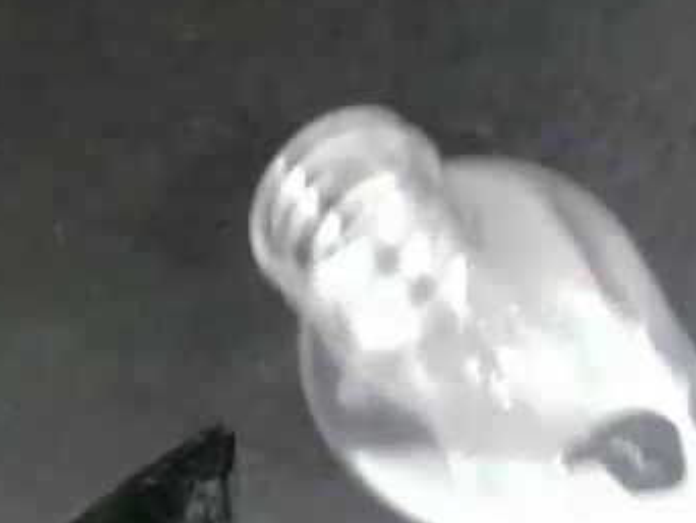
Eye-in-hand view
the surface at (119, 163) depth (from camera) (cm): 10
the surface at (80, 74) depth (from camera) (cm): 9
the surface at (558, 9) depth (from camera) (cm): 10
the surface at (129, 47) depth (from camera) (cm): 9
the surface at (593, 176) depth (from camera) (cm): 13
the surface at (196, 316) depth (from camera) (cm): 13
